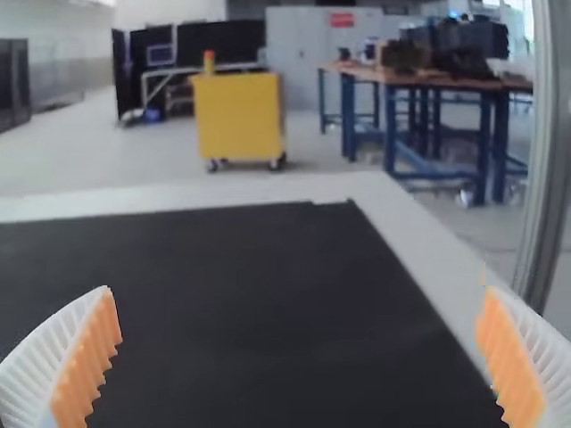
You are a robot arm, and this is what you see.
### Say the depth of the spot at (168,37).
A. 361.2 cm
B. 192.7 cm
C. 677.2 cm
C

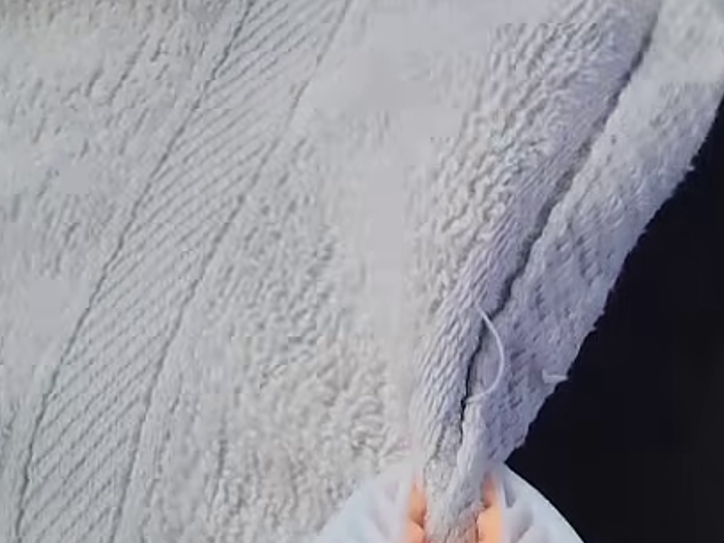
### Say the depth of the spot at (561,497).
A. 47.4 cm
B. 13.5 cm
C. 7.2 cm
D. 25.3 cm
B

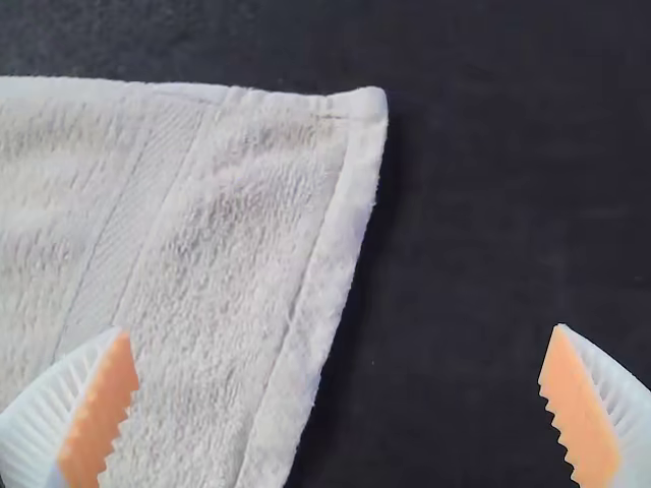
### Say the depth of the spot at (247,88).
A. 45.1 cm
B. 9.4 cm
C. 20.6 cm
C

